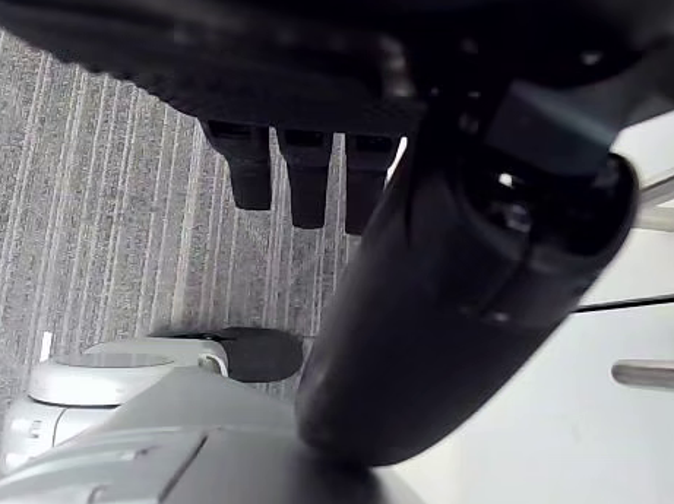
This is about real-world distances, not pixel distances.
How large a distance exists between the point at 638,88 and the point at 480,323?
0.115 ft

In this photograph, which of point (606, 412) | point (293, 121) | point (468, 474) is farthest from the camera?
point (468, 474)

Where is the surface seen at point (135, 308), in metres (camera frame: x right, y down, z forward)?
(-0.254, 0.071, 0.596)

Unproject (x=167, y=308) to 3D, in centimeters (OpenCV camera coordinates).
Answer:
(-21.7, 7.2, 60.1)

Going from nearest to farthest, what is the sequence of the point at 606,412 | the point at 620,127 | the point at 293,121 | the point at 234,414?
1. the point at 620,127
2. the point at 293,121
3. the point at 234,414
4. the point at 606,412

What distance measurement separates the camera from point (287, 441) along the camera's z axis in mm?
96

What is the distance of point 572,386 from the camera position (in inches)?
10.98

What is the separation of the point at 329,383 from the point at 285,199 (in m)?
0.565

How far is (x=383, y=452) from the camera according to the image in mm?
85

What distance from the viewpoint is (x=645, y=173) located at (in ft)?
0.853

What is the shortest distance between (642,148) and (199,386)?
0.290 meters

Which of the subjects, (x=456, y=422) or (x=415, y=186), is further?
(x=456, y=422)

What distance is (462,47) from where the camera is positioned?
0.049 metres

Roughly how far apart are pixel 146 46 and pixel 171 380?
21.8 centimetres

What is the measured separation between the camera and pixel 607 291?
26.8 cm

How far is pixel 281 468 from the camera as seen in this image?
0.091 metres

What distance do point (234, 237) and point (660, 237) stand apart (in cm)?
50.2

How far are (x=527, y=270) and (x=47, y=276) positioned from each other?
0.654m

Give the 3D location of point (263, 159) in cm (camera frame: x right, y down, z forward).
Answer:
(-2.1, -2.7, 13.1)

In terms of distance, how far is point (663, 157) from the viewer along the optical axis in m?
0.247

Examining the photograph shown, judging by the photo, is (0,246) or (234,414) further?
(0,246)

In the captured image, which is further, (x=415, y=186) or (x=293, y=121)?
(x=293, y=121)

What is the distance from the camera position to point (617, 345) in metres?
0.250
